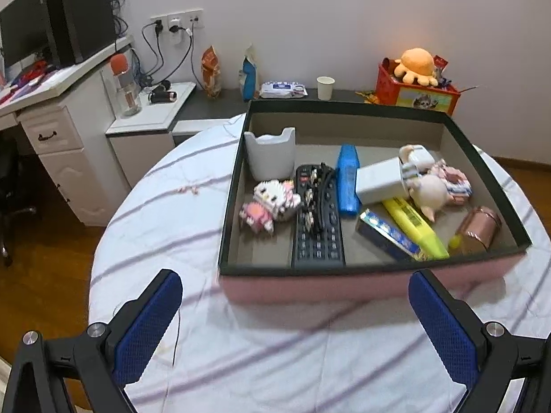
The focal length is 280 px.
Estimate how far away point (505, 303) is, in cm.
19.8
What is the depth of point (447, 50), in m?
1.022
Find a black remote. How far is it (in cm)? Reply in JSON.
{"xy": [318, 245], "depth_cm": 22.9}
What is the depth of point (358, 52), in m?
1.074
